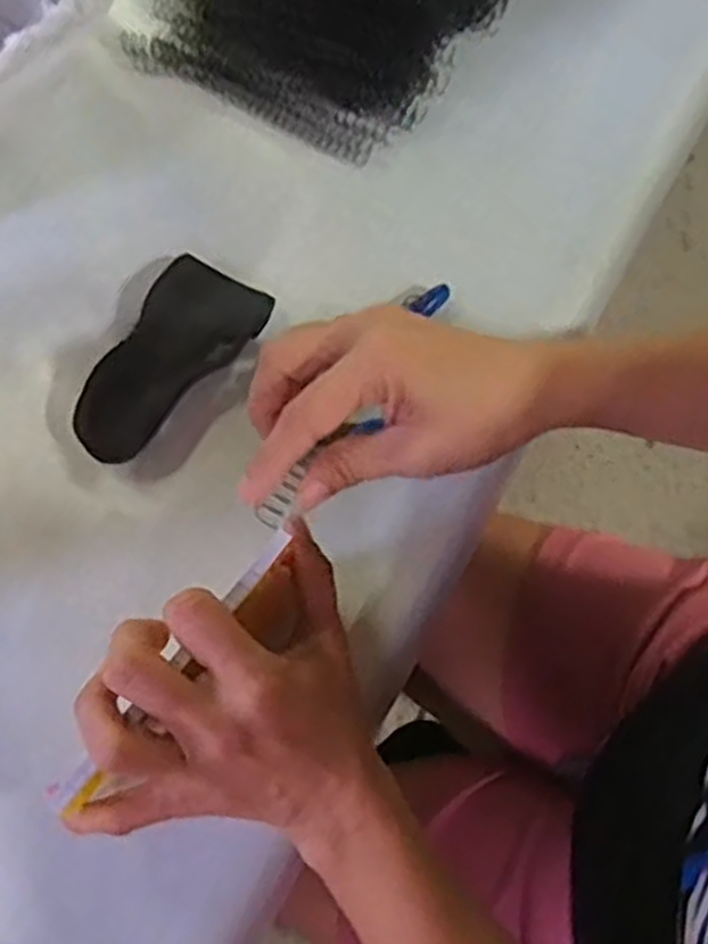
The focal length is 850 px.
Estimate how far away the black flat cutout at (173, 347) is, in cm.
43.8
